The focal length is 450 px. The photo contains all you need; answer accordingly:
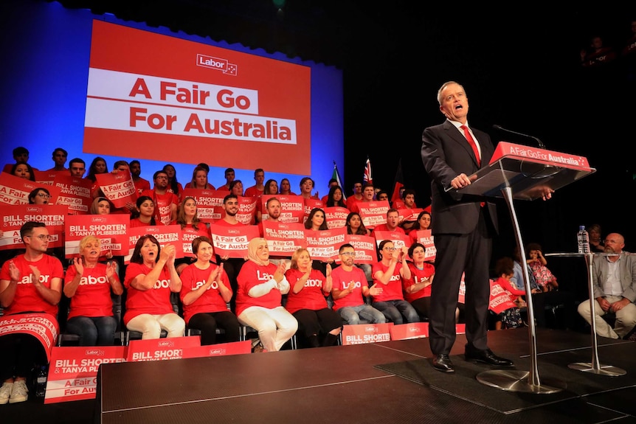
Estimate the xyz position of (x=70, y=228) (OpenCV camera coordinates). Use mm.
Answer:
(-2046, 140, 3725)

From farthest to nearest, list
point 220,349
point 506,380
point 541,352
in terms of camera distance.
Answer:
1. point 220,349
2. point 541,352
3. point 506,380

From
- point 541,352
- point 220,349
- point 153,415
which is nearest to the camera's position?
point 153,415

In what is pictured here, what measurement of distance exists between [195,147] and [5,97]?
2.66 m

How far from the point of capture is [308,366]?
2.26 m

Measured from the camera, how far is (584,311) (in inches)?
191

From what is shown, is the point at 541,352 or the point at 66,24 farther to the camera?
the point at 66,24

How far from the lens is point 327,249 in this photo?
4574 millimetres

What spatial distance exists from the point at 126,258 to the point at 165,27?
4.64 meters

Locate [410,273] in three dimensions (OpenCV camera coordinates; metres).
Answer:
(0.98, 0.65, 4.78)

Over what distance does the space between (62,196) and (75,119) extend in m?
2.51

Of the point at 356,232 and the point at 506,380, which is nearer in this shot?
the point at 506,380

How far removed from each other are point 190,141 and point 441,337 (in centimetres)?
555

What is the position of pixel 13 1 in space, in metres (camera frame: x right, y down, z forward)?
(-4.32, -2.98, 6.39)

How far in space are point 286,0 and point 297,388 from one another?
7421mm

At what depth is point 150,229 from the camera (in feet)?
13.0

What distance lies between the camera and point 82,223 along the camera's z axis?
3752 mm

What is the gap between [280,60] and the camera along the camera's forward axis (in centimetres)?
768

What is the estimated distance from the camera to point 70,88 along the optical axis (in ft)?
21.8

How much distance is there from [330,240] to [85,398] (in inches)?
98.9

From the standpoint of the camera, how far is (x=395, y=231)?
5270 mm

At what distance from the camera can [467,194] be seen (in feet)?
6.82

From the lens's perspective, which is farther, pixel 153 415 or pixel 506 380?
pixel 506 380
